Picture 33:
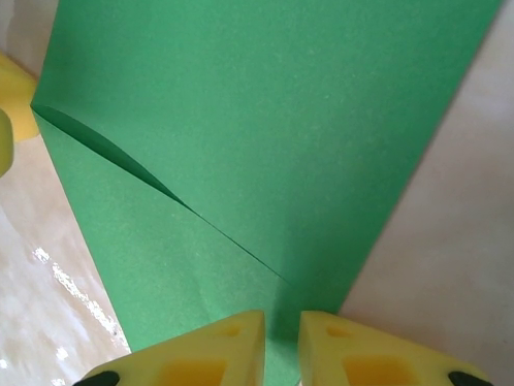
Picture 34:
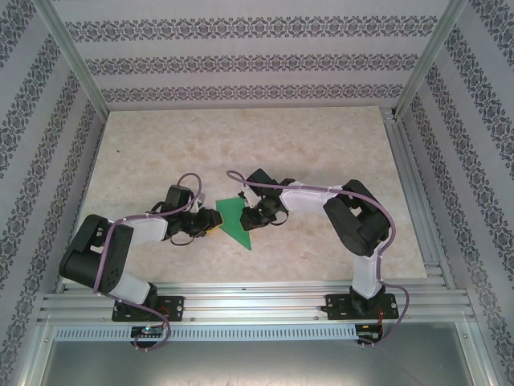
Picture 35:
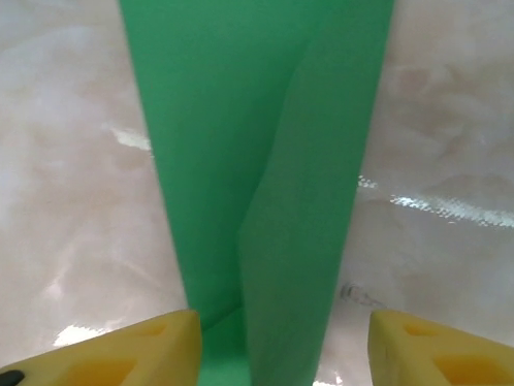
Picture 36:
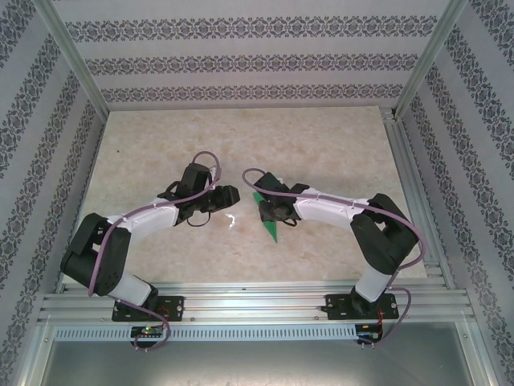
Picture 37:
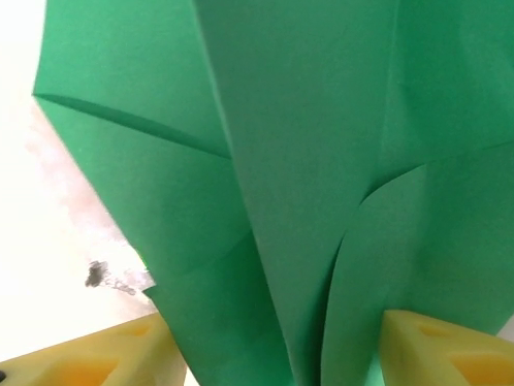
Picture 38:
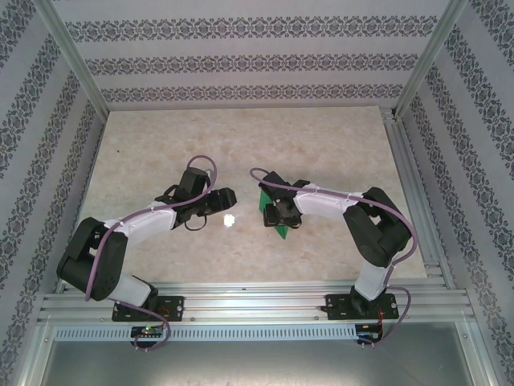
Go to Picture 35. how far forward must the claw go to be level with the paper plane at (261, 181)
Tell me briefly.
The paper plane at (261, 181) is 3.7 centimeters ahead.

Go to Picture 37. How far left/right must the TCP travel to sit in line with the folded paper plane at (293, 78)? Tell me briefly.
Approximately 0.1 centimeters right.

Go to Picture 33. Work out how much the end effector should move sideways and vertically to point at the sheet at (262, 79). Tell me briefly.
Go 0.5 centimeters left and 5.4 centimeters up.

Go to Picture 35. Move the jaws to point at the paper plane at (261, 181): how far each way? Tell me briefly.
Shift 0.7 centimeters left and 1.9 centimeters up.

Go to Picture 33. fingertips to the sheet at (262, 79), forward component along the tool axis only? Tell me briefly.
Looks like 1.2 centimeters.

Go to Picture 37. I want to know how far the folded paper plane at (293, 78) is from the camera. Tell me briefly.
I'd estimate 6.9 centimeters.

